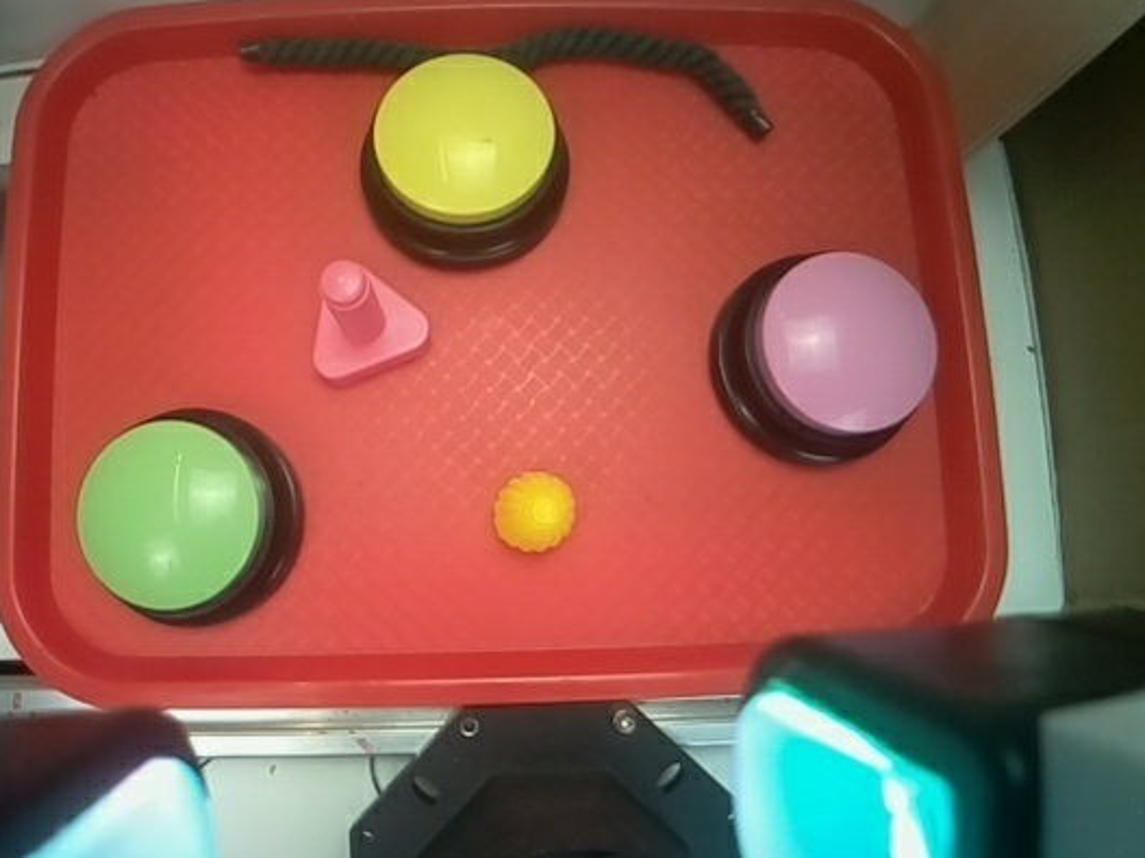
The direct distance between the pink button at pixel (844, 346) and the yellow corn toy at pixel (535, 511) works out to 5 inches.
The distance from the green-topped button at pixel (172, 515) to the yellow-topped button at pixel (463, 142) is 7 inches.
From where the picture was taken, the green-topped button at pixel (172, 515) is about 10 inches away.
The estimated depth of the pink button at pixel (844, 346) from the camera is 11 inches.
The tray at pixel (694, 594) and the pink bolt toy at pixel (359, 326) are 7 inches apart.
